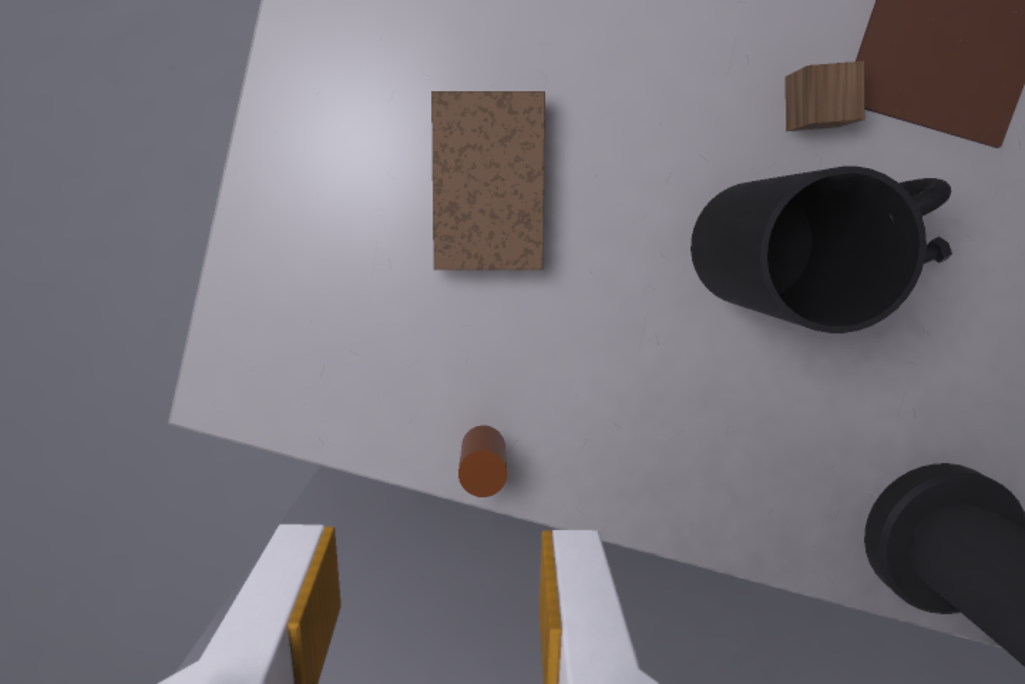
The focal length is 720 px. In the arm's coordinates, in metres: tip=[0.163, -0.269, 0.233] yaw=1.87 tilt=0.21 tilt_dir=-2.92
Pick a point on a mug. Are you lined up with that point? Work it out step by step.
Mug: pixel (817, 245)
Where the gripper would land: (474, 327)
Offset right in the image: about 0.194 m
Offset up in the image: about 0.052 m
Image right, in the arm's axes = (cos(yaw), sin(yaw)) = (cos(1.87), sin(1.87)) = (-0.295, 0.956)
Image up, in the arm's axes = (-sin(yaw), cos(yaw)) = (-0.956, -0.295)
Move = offset right * image right + offset up * image up = 0.194 * (-0.295, 0.956) + 0.052 * (-0.956, -0.295) = (-0.107, 0.170) m
Target = tip + move = (0.163, -0.269) + (-0.107, 0.170) = (0.056, -0.099) m
Distance to move = sqrt((-0.107)^2 + 0.170^2) = 0.201 m
Lined up (within 0.02 m)? 0.201 >= 0.02, so no
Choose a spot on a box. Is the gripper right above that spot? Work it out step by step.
Box: pixel (489, 180)
Where the gripper would land: (474, 327)
Offset right in the image: about 0.008 m
Offset up in the image: about 0.083 m
Image right, in the arm's axes = (cos(yaw), sin(yaw)) = (cos(1.87), sin(1.87)) = (-0.295, 0.956)
Image up, in the arm's axes = (-sin(yaw), cos(yaw)) = (-0.956, -0.295)
Move = offset right * image right + offset up * image up = 0.008 * (-0.295, 0.956) + 0.083 * (-0.956, -0.295) = (-0.082, -0.017) m
Target = tip + move = (0.163, -0.269) + (-0.082, -0.017) = (0.081, -0.286) m
Distance to move = sqrt((-0.082)^2 + (-0.017)^2) = 0.084 m
Lined up (within 0.02 m)? 0.084 >= 0.02, so no
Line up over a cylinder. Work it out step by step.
Cylinder: pixel (483, 462)
Where the gripper would land: (474, 327)
Offset right in the image: about 0.007 m
Offset up in the image: about -0.066 m
Image right, in the arm's axes = (cos(yaw), sin(yaw)) = (cos(1.87), sin(1.87)) = (-0.295, 0.956)
Image up, in the arm's axes = (-sin(yaw), cos(yaw)) = (-0.956, -0.295)
Move = offset right * image right + offset up * image up = 0.007 * (-0.295, 0.956) + (-0.066) * (-0.956, -0.295) = (0.061, 0.026) m
Target = tip + move = (0.163, -0.269) + (0.061, 0.026) = (0.224, -0.243) m
Distance to move = sqrt(0.061^2 + 0.026^2) = 0.066 m
Already lined up (within 0.02 m)? 0.066 >= 0.02, so no
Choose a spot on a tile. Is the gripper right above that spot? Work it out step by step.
Tile: pixel (951, 61)
Where the gripper would land: (474, 327)
Offset right in the image: about 0.263 m
Offset up in the image: about 0.153 m
Image right, in the arm's axes = (cos(yaw), sin(yaw)) = (cos(1.87), sin(1.87)) = (-0.295, 0.956)
Image up, in the arm's axes = (-sin(yaw), cos(yaw)) = (-0.956, -0.295)
Move = offset right * image right + offset up * image up = 0.263 * (-0.295, 0.956) + 0.153 * (-0.956, -0.295) = (-0.224, 0.206) m
Target = tip + move = (0.163, -0.269) + (-0.224, 0.206) = (-0.061, -0.063) m
Distance to move = sqrt((-0.224)^2 + 0.206^2) = 0.304 m
Lined up (within 0.02 m)? 0.304 >= 0.02, so no
